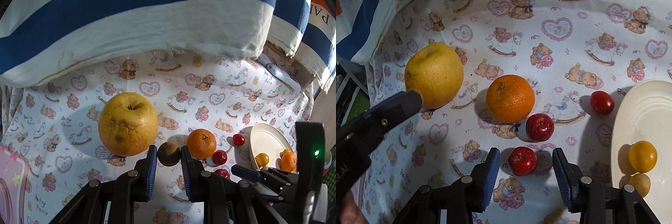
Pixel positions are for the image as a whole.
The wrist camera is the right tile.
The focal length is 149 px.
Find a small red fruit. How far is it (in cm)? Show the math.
Position in the image: (522, 161)
Edges: (509, 167), (536, 154)
Size in the image = √((536 − 509)² + (167 − 154)²) = 30 px
Actual size ≈ 2.5 cm
Depth = focal length × actual size / size in the image = 149 × 2.5 / 30 = 12.4 cm
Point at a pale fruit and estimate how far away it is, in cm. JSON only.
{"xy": [639, 183], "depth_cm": 8.4}
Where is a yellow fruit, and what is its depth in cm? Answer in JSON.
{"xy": [642, 156], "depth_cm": 9.2}
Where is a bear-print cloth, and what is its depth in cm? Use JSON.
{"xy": [550, 22], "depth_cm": 14.5}
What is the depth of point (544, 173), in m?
0.127
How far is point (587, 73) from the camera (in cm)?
17.4
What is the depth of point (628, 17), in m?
0.105
